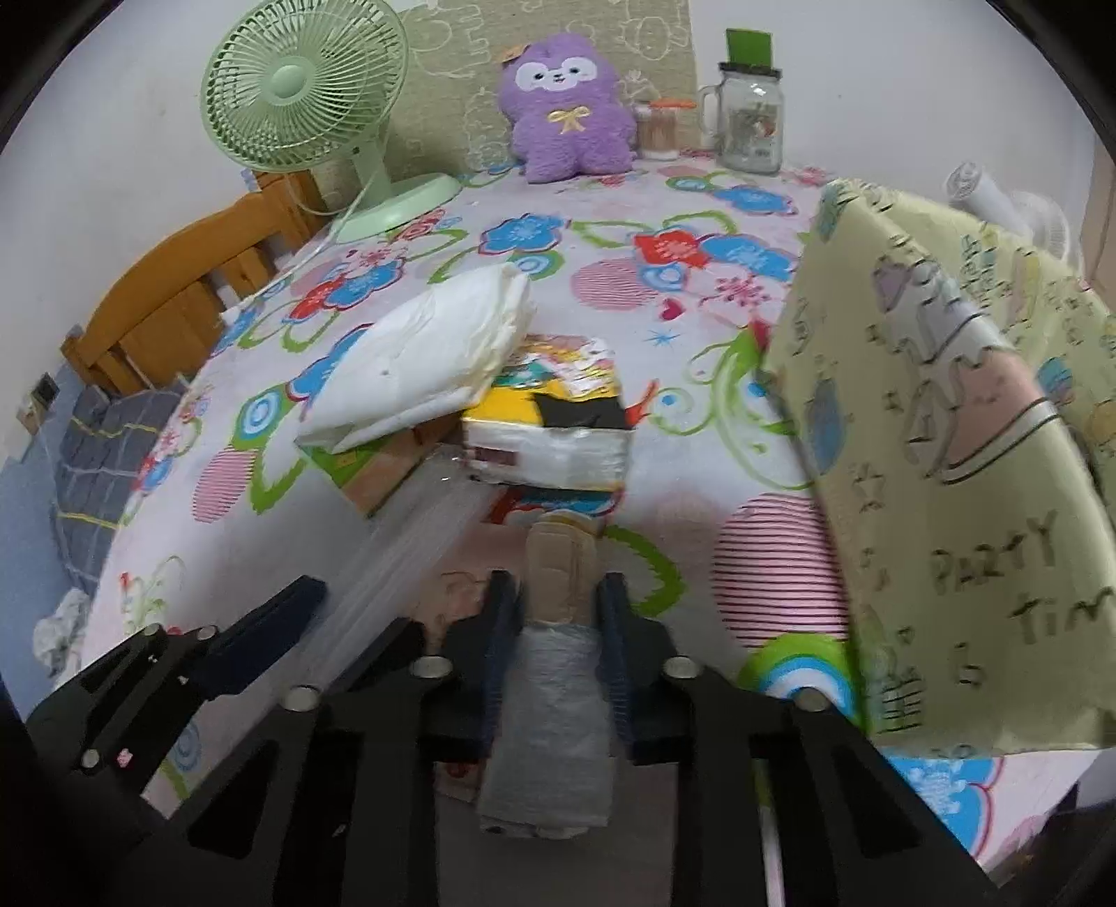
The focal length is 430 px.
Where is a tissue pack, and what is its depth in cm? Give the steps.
Position in the image: (548, 423)
Opposite edges: (470, 407), (625, 415)
Apparent size = √((625 - 470)² + (415 - 407)²) = 155 px
True size ≈ 4.7 cm
Depth = focal length × true size / apparent size = 430 × 4.7 / 155 = 13.0 cm
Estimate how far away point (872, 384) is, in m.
0.090
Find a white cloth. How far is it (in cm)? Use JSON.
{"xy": [432, 357], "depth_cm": 12.9}
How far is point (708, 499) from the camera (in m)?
0.150
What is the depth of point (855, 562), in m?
0.106
